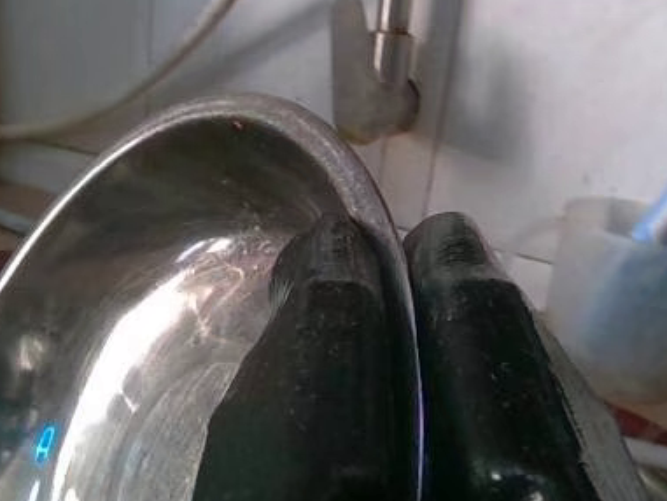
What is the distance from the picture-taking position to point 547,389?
0.07 m

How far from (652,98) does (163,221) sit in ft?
0.87

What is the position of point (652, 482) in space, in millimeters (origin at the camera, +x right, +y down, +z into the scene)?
(129, 93, 291)

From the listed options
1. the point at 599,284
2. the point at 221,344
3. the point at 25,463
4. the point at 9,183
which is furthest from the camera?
the point at 9,183

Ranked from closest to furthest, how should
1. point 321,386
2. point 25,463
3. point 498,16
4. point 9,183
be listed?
point 321,386 → point 25,463 → point 498,16 → point 9,183

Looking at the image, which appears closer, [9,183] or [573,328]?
[573,328]

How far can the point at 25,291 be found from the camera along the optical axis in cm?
18.5

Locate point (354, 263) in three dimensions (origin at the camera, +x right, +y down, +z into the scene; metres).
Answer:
(0.002, 0.001, 0.081)

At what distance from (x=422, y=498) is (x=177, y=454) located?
109mm

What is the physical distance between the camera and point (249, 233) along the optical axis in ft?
0.55

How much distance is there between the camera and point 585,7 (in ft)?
1.11

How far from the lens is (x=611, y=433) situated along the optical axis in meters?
0.07

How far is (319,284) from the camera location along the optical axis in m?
0.07

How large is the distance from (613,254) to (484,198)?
0.303ft

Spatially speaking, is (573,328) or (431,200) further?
(431,200)

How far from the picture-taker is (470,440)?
0.201 ft

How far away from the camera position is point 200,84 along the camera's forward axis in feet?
1.40

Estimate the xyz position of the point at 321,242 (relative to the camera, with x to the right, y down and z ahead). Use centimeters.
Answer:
(-0.2, -0.1, 8.7)

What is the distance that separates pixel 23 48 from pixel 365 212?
44.2 centimetres

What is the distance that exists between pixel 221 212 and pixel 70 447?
0.08m

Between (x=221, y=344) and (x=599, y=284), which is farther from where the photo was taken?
(x=599, y=284)

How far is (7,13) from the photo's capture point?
45.8cm

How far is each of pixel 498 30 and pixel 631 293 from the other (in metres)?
0.15
